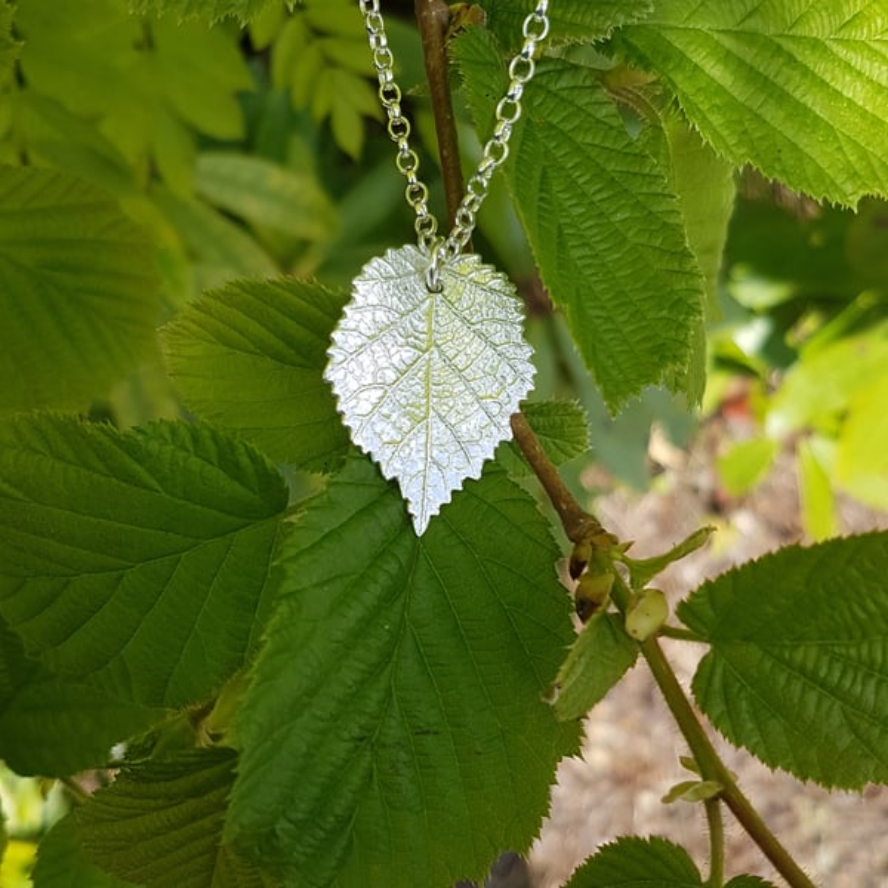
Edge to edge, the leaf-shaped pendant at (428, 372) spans 0.026 meters.
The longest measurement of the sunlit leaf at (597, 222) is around 0.052 meters.
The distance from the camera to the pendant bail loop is 0.206 meters.
